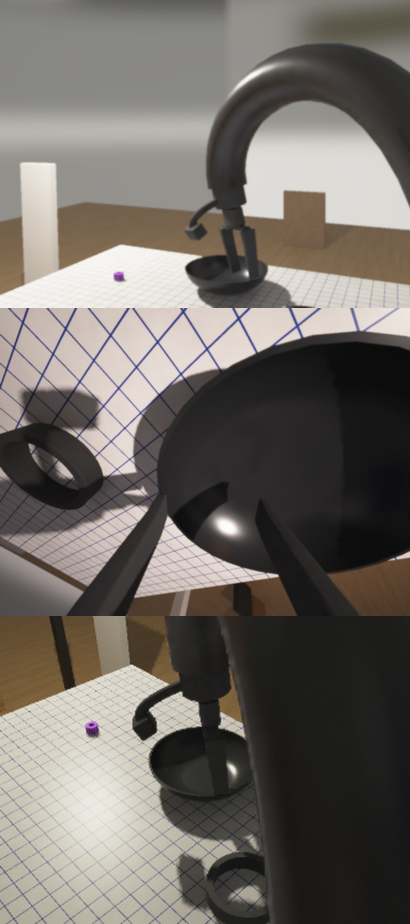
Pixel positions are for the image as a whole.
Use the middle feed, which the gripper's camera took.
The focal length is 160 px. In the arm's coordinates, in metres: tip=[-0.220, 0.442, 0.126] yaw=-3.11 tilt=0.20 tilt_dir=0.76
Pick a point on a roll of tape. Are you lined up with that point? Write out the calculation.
Roll of tape: at (36, 479)
Going straight down, the gripper lands at: (216, 479)
Error right in the image: about -0.202 m
Error up in the image: about -0.031 m
Image right, in the arm's axes = (cos(yaw), sin(yaw)) = (cos(-3.11), sin(-3.11)) = (-1.000, -0.032)
Image up, in the arm's axes = (-sin(yaw), cos(yaw)) = (0.032, -1.000)
Move = error right * image right + error up * image up = -0.202 * (-1.000, -0.032) + (-0.031) * (0.032, -1.000) = (0.201, 0.037) m
Goal = tip + move = (-0.220, 0.442) + (0.201, 0.037) = (-0.019, 0.479) m
Distance to move = sqrt(0.201^2 + 0.037^2) = 0.204 m
Lined up (within 0.02 m)? 0.204 >= 0.02, so no
